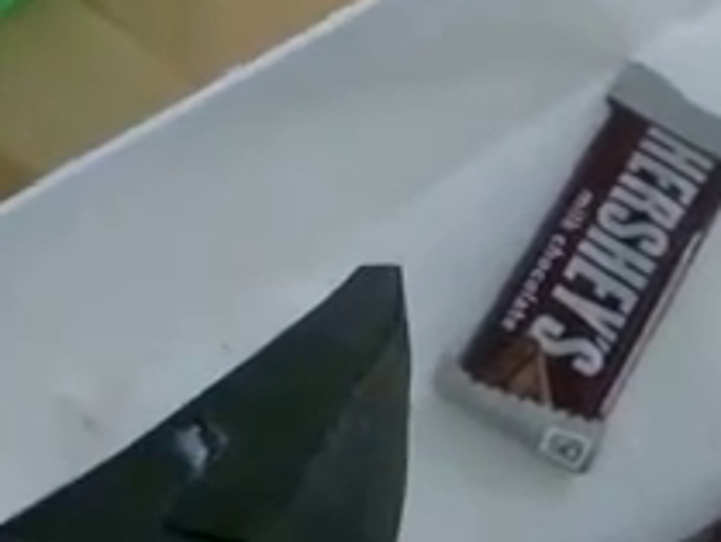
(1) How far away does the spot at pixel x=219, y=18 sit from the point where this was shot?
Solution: ~23.4 cm
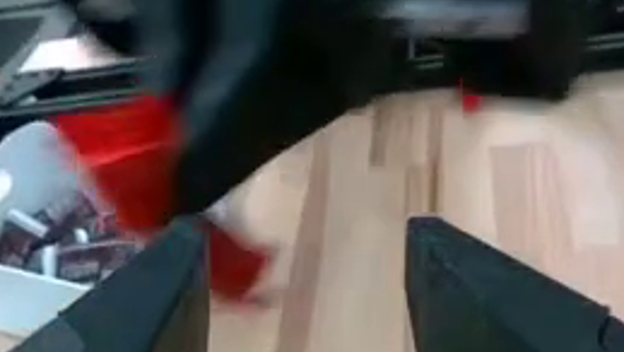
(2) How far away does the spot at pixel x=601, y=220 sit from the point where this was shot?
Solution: ~50.0 cm
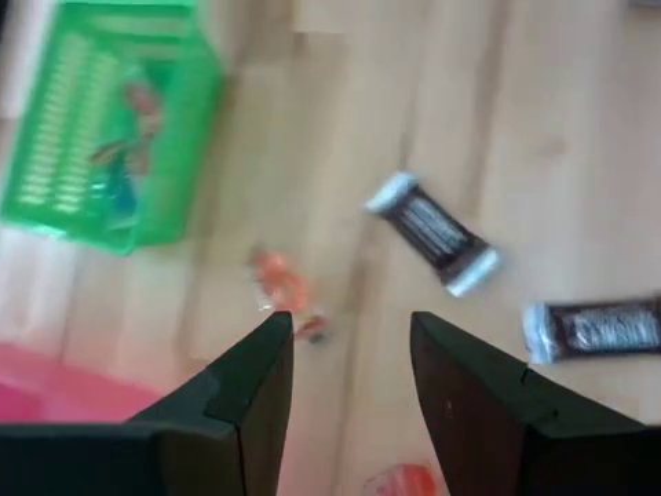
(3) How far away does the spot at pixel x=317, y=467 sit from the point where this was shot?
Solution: ~25.5 cm
